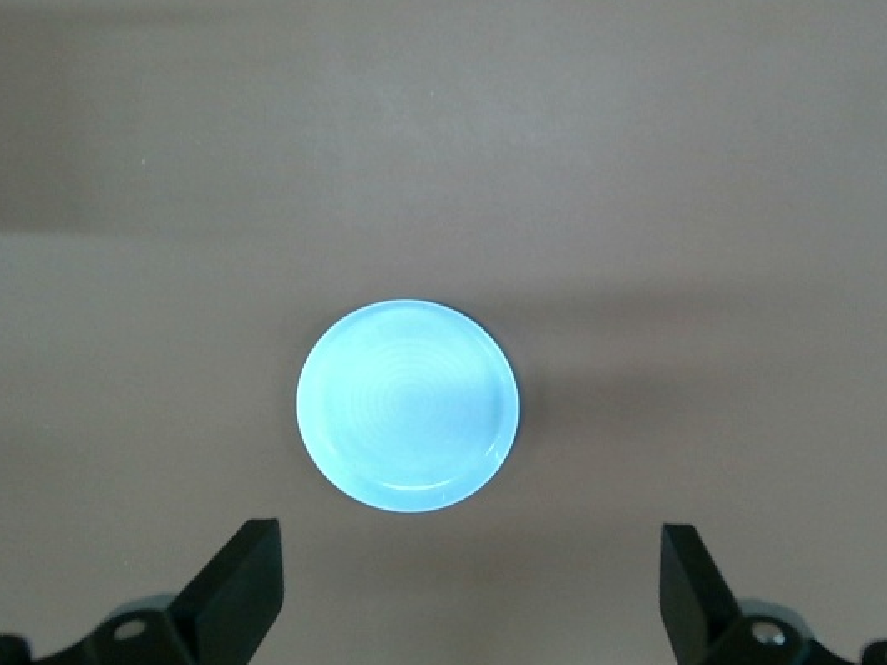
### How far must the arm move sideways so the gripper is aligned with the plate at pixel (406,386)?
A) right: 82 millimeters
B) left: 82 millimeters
B

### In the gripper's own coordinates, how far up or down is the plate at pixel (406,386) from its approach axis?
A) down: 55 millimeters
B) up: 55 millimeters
A

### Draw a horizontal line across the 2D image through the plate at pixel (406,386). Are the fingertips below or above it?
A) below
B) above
A

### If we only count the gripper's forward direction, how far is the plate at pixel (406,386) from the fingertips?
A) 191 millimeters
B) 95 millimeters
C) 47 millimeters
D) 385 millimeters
D

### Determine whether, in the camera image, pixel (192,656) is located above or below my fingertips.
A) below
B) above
A

